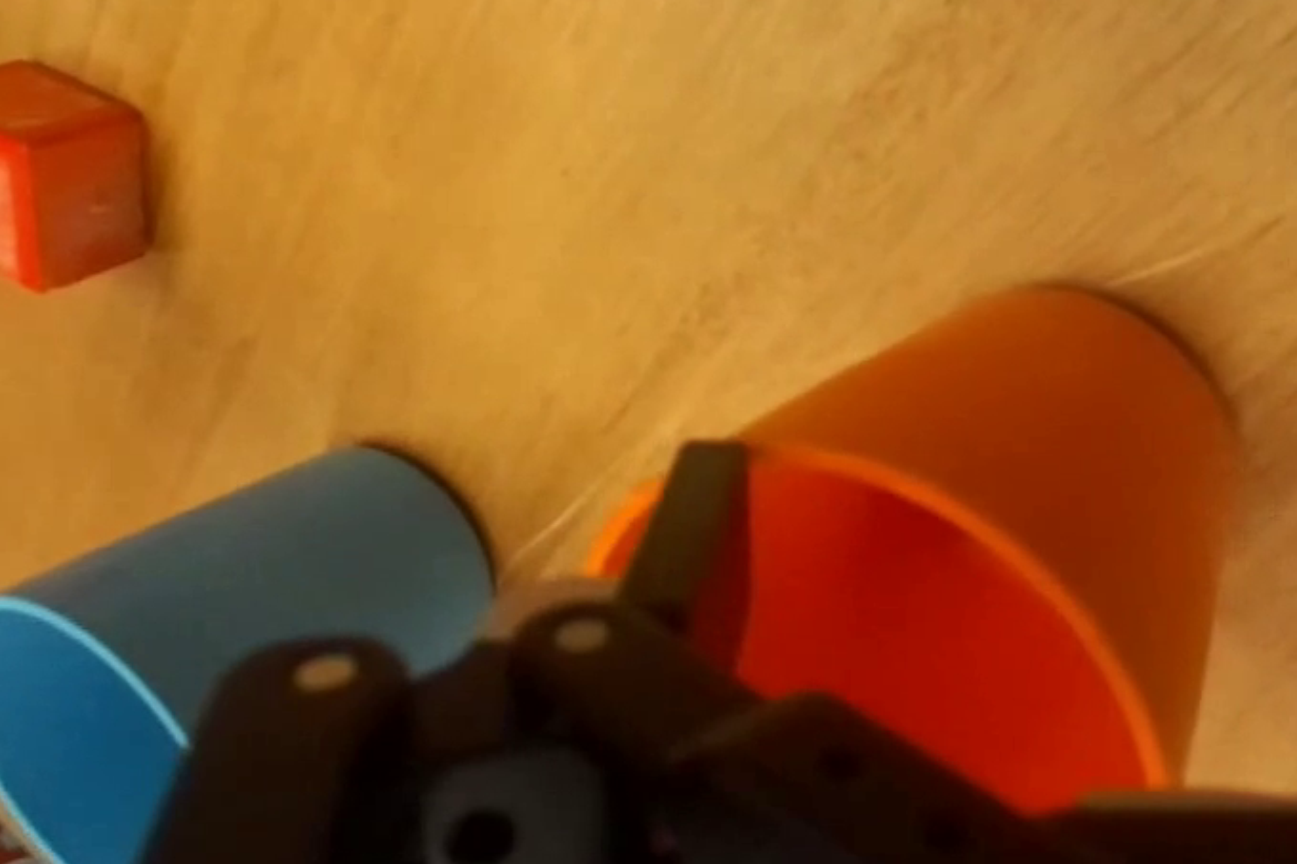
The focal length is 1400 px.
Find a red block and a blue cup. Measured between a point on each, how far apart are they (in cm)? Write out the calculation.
Red block: at (29, 144), depth ≈ 28.7 cm
Blue cup: at (334, 554), depth ≈ 27.9 cm
Difference across the image ≈ 10.6 cm
Depth difference = 28.7 - 27.9 = 0.8 cm
Total distance = √(difference across the image² + depth difference²) = √(10.6² + 0.8²) = 10.6 cm
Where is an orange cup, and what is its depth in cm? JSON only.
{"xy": [987, 483], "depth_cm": 15.3}
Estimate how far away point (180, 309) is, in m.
0.330
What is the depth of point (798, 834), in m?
0.086
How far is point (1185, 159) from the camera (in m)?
0.203
